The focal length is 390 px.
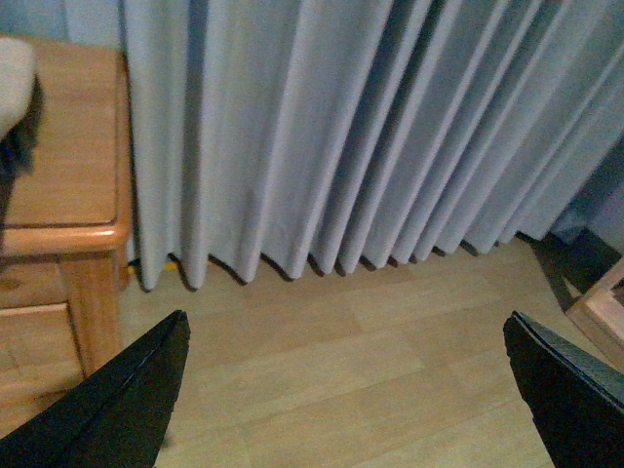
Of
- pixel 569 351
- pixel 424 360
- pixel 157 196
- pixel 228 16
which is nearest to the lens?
pixel 569 351

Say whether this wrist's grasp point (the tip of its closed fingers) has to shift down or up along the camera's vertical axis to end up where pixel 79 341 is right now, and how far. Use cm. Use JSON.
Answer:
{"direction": "down", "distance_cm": 8.0}

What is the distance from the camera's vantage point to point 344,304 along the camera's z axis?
3.179 feet

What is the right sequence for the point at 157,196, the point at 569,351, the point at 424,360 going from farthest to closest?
the point at 424,360 → the point at 157,196 → the point at 569,351

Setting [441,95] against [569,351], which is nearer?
[569,351]

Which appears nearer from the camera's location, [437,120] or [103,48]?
[103,48]

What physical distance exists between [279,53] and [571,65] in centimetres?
66.1

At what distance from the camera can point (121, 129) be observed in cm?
43.9

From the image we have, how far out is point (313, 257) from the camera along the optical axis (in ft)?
3.489

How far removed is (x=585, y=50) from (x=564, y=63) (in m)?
0.080

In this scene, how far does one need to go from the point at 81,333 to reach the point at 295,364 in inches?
20.10

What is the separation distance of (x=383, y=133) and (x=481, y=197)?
13.44 inches

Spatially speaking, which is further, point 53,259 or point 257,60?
point 257,60

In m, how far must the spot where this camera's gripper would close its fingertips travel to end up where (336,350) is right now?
0.800

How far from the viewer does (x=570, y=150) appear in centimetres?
93.9

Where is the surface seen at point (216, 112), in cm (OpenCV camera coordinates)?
(-15.7, -20.8, 63.9)

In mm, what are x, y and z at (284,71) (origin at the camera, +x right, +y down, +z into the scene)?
(-46, -276, 638)

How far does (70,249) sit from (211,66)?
39.1cm

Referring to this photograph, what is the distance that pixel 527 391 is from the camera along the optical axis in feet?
0.299

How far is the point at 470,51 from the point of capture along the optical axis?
695 mm

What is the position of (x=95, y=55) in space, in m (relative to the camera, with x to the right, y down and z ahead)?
(-0.317, -0.268, 0.561)

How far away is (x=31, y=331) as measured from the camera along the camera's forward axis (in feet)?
1.149

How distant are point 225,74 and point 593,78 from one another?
30.32 inches

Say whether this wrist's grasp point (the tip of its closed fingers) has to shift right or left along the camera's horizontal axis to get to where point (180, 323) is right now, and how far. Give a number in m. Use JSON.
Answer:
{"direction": "left", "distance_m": 0.040}

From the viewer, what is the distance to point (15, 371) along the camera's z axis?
1.230ft

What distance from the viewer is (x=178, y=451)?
2.076 ft

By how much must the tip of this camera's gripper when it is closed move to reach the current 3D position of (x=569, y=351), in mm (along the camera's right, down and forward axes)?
(47, 2, -18)
